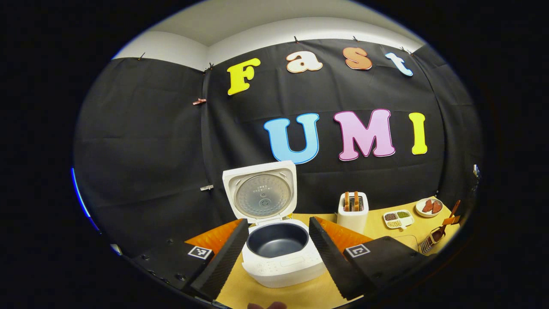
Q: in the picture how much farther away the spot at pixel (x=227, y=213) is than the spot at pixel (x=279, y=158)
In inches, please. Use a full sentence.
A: The front-to-back separation from the spot at pixel (x=279, y=158) back to the spot at pixel (x=227, y=213) is 5.5 inches.
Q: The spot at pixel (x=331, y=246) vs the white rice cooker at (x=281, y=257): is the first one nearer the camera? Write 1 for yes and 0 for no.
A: 1
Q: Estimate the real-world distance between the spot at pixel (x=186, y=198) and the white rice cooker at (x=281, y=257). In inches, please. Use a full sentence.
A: Measured point to point, the spot at pixel (x=186, y=198) and the white rice cooker at (x=281, y=257) are 30.4 inches apart.
